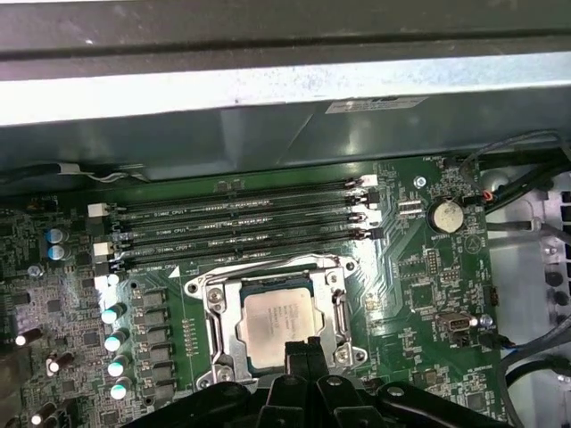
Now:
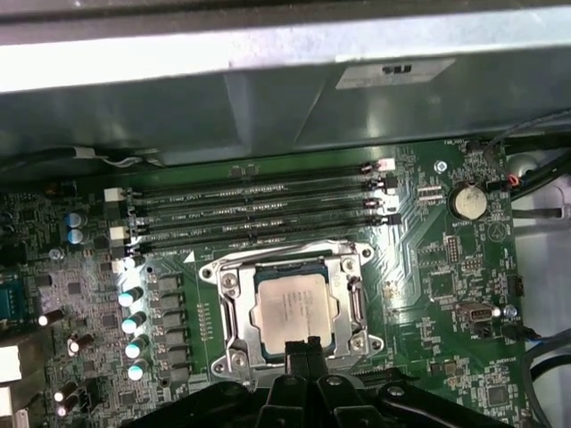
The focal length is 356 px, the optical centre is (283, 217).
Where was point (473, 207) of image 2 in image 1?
[450, 221]
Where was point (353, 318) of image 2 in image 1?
[338, 331]
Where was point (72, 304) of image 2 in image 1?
[52, 322]
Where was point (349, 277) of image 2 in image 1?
[333, 290]
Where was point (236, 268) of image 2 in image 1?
[222, 283]
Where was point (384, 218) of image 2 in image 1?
[367, 232]
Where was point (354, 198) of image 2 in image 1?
[338, 212]
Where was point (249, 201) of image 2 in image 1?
[235, 215]
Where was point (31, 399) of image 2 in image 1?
[6, 423]
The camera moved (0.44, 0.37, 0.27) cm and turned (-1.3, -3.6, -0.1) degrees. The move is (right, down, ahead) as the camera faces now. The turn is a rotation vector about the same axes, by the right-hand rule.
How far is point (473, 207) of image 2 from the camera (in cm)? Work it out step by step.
Same point in image 1: (450, 221)
Lens distortion: small
With the camera's turn undone = (450, 221) rotated by (1.3, 3.6, 0.1) degrees = (478, 213)
Parallax in y = 213 - 207 = 6 px, too small to triangulate
Estimated depth: about 21.1 cm
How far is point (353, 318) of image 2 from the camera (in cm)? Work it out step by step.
Same point in image 1: (338, 331)
Lens distortion: small
With the camera's turn undone = (338, 331) rotated by (1.3, 3.6, 0.1) degrees = (360, 324)
Parallax in x = 360 - 353 = 7 px, too small to triangulate
Estimated depth: about 20.6 cm
